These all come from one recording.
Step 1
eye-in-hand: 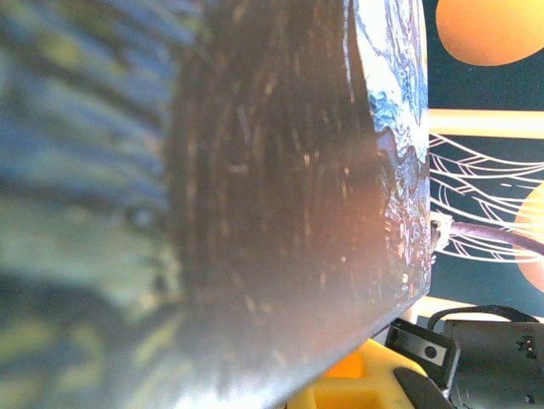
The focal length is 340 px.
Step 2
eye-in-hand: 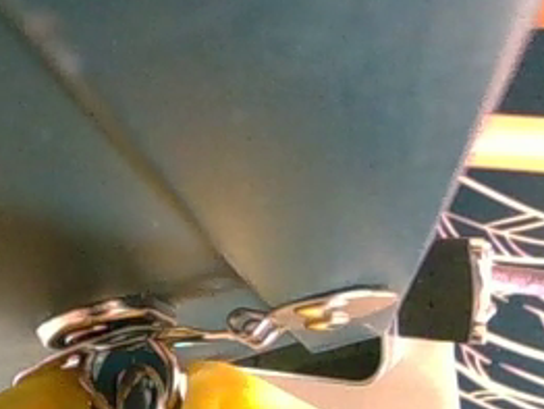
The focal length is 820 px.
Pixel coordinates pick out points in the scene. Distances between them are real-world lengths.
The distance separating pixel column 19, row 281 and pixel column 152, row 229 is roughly 17 mm.
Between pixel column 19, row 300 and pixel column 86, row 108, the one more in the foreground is pixel column 86, row 108.
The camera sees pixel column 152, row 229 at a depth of 66 mm.
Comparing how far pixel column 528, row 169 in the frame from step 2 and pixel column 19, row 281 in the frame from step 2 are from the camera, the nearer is pixel column 19, row 281 in the frame from step 2.
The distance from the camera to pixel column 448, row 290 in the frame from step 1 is 632 mm.
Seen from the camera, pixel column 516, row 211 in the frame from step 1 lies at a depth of 564 mm.
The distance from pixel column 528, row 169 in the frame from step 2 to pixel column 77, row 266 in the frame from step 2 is 639 mm.
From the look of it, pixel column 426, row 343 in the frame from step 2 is 202 mm from the camera.
